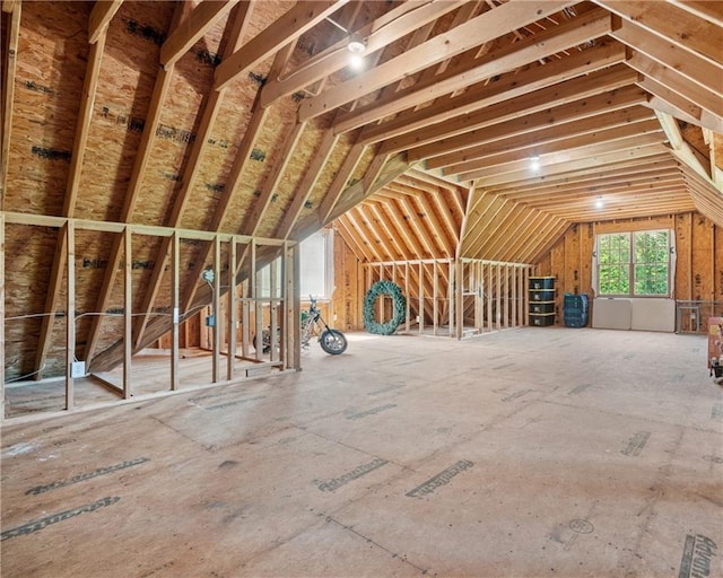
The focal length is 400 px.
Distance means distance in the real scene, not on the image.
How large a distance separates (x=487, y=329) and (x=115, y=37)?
8.94 meters

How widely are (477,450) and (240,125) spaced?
11.4 feet

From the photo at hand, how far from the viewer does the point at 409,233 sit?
28.6ft

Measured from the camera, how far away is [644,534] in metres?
1.81

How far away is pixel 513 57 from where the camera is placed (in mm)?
2918

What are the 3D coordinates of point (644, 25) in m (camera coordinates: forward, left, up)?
(2.09, -1.47, 1.37)

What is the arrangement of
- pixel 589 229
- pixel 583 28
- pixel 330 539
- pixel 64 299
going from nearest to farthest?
pixel 330 539, pixel 583 28, pixel 64 299, pixel 589 229

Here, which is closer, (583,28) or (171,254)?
(583,28)

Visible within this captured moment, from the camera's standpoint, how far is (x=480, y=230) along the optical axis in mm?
8469

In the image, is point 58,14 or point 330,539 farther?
point 58,14

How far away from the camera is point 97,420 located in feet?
11.3

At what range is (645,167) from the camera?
6316 millimetres

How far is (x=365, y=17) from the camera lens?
3684 mm

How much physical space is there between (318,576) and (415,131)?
4596 mm

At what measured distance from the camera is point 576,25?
2.62 meters

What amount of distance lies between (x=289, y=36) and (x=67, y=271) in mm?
2882

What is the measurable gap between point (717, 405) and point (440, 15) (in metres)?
4.19

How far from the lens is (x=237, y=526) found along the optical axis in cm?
188

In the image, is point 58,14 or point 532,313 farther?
point 532,313

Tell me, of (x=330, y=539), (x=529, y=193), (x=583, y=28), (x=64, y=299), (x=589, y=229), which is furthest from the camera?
(x=589, y=229)

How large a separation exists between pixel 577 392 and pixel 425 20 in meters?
3.80

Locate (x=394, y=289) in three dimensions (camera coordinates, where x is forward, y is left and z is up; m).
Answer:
(9.23, -0.76, -0.01)

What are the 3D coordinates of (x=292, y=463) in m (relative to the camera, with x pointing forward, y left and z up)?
(2.55, 0.44, -1.11)
